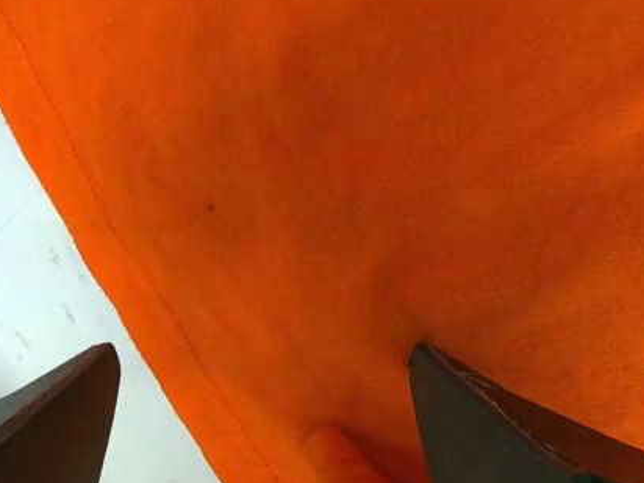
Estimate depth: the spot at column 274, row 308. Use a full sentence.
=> Seen from the camera, the spot at column 274, row 308 lies at a depth of 165 mm.
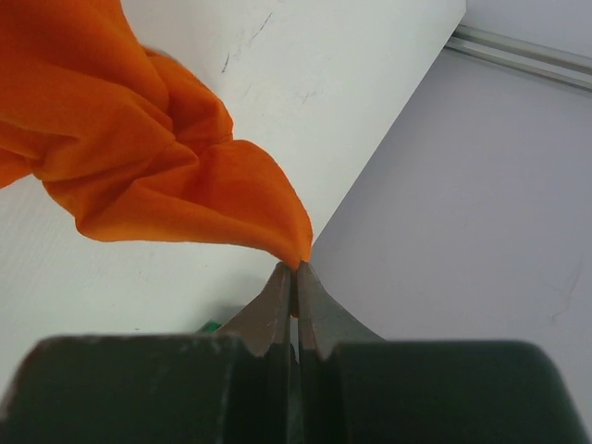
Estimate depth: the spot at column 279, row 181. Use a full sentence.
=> Seen from the camera, the spot at column 279, row 181 lies at a depth of 173 mm.
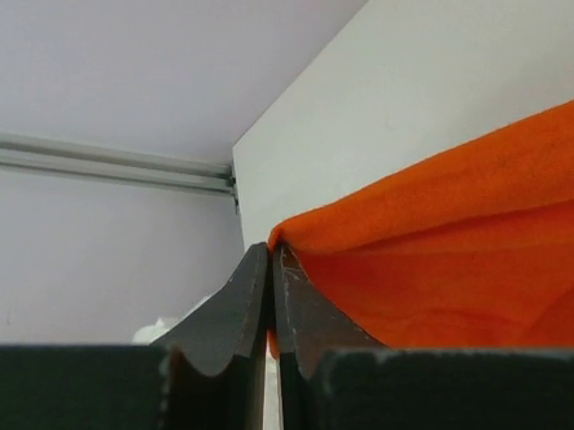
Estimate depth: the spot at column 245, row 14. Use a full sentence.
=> Seen from the camera, the spot at column 245, row 14 lies at a depth of 432 mm.
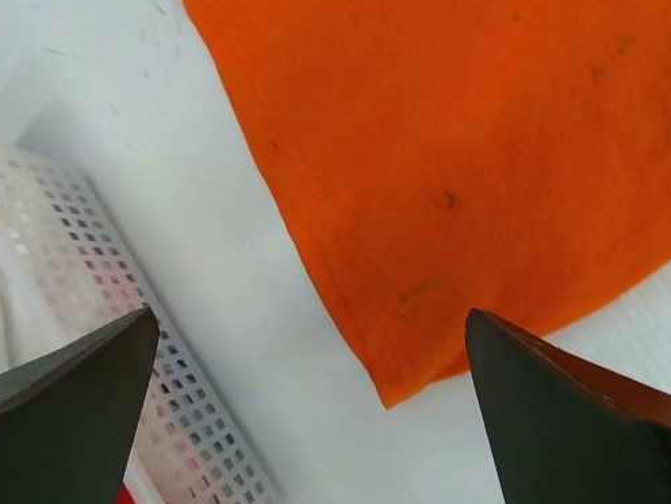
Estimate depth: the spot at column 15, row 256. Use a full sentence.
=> Seen from the camera, the spot at column 15, row 256 lies at a depth of 242 mm.
